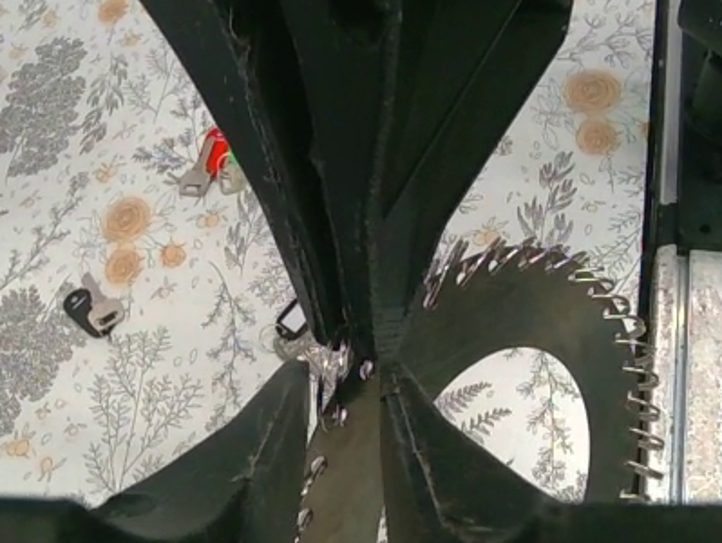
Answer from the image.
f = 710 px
Taking depth into account, pixel (203, 172) and pixel (323, 250) are 42.8 centimeters apart.
Taking depth into account, pixel (38, 129) and pixel (368, 473) are 54.9 centimeters apart.
Taking depth into account, pixel (149, 96) and pixel (266, 123) are 52.0 centimeters apart.
Checking pixel (323, 250) against pixel (203, 172), the farther from the camera turns out to be pixel (203, 172).
Pixel (368, 473) sits 15.5 centimeters from the camera.
By my estimate, pixel (149, 96) is 59.0 centimeters from the camera.
When pixel (266, 123) and pixel (38, 129) are compared by distance to the camera, the closer is pixel (266, 123).
Along the camera's viewing axis, pixel (201, 20) is 10.0 centimeters out.
